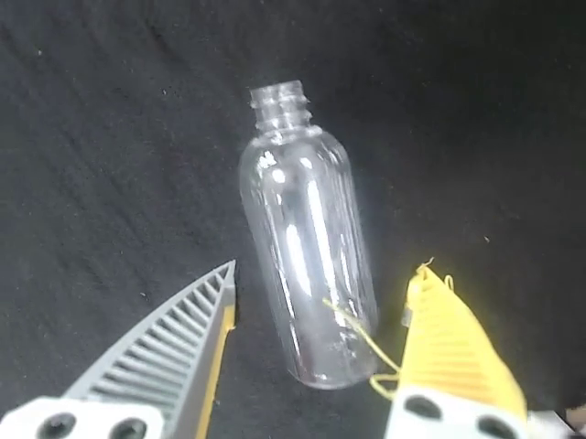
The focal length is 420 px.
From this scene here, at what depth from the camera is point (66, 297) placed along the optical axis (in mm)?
212

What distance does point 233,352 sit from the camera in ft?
0.681

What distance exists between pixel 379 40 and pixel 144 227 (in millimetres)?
128

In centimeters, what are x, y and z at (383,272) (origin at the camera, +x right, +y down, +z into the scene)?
(4.4, 2.5, 18.3)

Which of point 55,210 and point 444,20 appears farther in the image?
point 55,210

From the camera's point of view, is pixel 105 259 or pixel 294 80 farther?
pixel 105 259

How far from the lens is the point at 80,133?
18.3 centimetres

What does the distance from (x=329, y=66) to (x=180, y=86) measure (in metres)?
0.060

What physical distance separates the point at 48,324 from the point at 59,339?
0.010 m

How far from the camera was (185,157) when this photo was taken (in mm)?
179

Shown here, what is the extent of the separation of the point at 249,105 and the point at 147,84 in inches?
1.70

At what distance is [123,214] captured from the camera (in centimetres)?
19.2

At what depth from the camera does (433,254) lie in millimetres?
177

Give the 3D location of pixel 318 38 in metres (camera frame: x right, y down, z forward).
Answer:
(0.013, -0.066, 0.157)

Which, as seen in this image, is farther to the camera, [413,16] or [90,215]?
[90,215]

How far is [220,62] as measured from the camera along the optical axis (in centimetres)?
16.5

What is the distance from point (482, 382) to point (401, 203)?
0.096 metres

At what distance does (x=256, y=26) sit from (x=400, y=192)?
0.282ft

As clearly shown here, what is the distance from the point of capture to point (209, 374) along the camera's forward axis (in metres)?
0.099

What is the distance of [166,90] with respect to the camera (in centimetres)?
17.1

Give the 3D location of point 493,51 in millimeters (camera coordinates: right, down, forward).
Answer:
(76, -58, 150)
